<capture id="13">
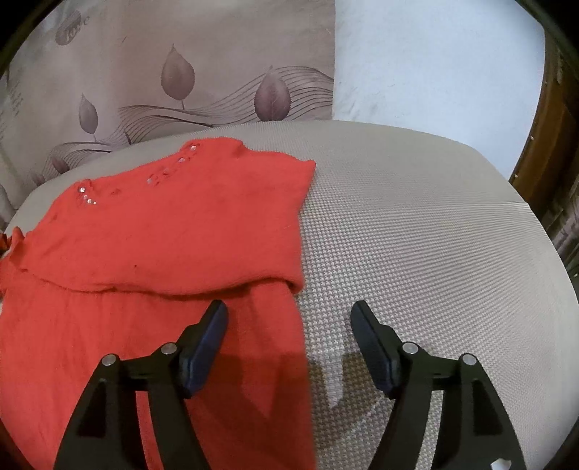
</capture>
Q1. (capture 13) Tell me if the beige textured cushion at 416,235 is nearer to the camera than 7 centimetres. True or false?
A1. False.

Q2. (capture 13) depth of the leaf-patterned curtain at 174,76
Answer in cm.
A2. That's 22.4 centimetres.

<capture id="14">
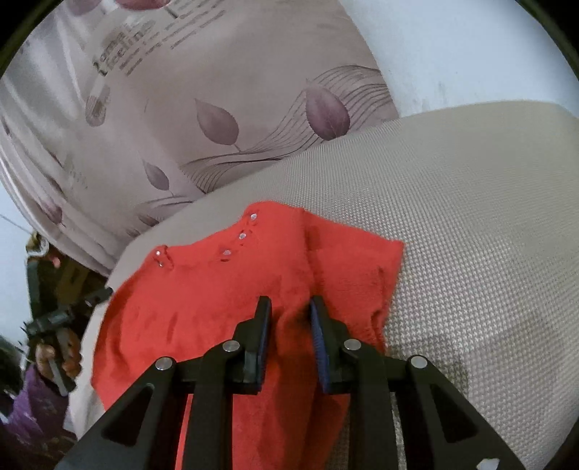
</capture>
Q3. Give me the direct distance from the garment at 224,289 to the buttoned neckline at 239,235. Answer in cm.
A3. About 7.5 centimetres.

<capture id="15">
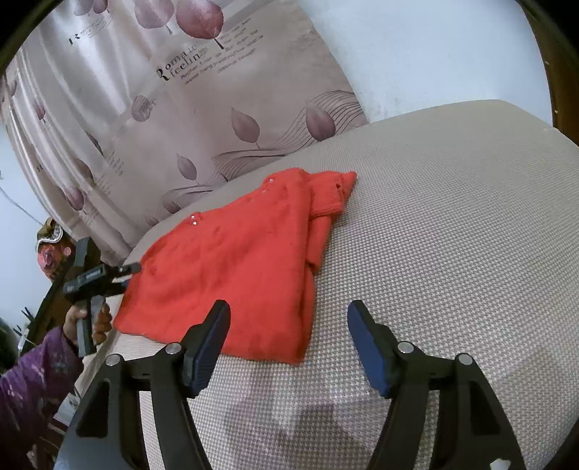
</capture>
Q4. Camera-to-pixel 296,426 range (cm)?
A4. About 10.1 centimetres from the camera.

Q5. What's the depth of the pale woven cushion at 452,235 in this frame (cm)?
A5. Roughly 13.6 centimetres.

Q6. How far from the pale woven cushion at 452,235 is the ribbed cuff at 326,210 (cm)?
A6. Around 11.8 centimetres.

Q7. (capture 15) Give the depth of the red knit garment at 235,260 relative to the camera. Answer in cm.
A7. Estimated at 22.8 centimetres.

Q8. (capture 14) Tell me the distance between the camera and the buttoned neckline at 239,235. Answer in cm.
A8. It's about 23.3 centimetres away.

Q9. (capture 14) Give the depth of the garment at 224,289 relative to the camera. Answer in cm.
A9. The camera is 17.3 centimetres from the garment at 224,289.

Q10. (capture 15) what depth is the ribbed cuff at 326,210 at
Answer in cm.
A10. Depth: 20.9 centimetres.

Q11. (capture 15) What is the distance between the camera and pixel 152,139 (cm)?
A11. Pixel 152,139 sits about 47.8 centimetres away.

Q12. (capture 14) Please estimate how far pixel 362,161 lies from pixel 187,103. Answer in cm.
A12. About 24.6 centimetres, straight-line.

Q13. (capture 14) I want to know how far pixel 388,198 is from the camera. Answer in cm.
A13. Somewhere near 16.7 centimetres.

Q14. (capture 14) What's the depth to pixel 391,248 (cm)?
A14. About 13.1 centimetres.

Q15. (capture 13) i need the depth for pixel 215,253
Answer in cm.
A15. It's roughly 13.9 centimetres from the lens.

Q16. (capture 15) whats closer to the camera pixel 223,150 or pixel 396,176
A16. Going with pixel 396,176.

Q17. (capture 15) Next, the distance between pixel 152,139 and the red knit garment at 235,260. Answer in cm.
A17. 50.3 centimetres

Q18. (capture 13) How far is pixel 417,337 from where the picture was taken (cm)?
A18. 11.2 centimetres or so.

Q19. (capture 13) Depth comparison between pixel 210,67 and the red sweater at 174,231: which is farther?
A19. It would be pixel 210,67.

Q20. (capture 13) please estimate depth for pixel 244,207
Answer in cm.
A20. Maybe 16.7 centimetres.

